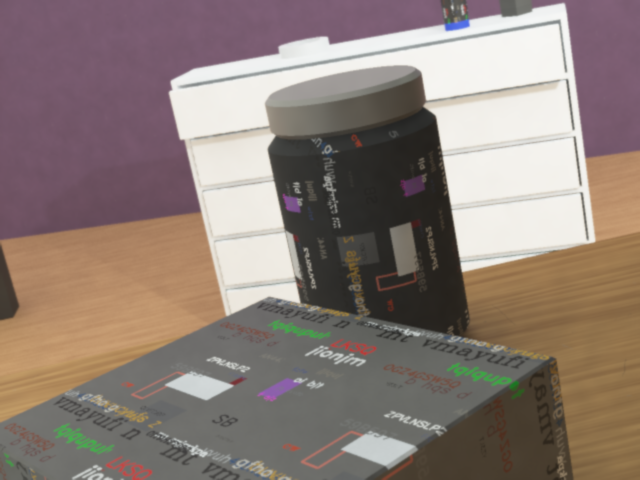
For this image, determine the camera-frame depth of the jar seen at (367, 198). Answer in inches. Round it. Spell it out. Fifteen inches.
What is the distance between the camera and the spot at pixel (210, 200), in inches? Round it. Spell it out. Eighty-nine inches.
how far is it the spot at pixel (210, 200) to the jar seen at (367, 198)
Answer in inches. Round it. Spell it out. Seventy-five inches.
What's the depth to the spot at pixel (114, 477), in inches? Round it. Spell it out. Ten inches.
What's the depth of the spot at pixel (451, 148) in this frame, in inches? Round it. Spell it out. Eighty-three inches.
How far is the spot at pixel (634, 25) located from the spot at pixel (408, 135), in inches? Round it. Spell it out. One hundred sixteen inches.
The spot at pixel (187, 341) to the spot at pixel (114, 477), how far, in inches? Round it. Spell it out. Three inches.
